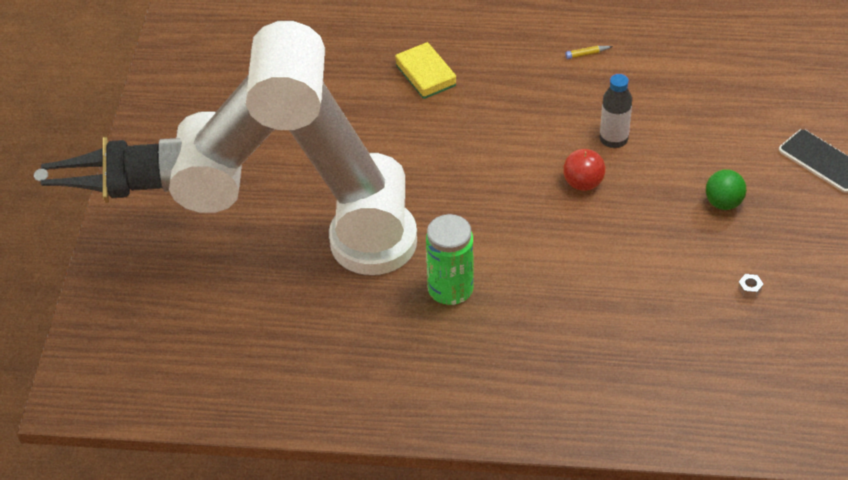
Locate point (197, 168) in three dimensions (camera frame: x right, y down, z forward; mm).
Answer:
(-344, -108, 2379)

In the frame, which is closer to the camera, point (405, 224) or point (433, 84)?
point (405, 224)

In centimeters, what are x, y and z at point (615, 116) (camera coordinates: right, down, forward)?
(32.1, -20.7, 262.9)

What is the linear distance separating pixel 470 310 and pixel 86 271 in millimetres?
627

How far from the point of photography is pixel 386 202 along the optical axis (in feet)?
7.964

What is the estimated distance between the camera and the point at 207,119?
2.441m

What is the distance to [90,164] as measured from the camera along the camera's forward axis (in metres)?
2.450

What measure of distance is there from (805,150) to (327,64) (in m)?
0.859

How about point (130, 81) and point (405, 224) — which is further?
point (130, 81)

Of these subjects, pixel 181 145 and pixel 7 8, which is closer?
pixel 181 145

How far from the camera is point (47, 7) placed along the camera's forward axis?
4095 millimetres

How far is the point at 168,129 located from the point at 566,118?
27.42 inches

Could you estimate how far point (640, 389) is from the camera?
2.359m

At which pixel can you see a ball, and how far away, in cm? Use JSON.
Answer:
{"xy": [726, 189], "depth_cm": 254.0}

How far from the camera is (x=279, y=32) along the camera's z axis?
7.424 feet

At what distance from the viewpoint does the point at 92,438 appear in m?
2.331

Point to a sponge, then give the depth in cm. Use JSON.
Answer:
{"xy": [425, 70], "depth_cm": 278.8}

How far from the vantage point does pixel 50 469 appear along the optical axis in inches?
124.66

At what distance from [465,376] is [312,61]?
20.92 inches
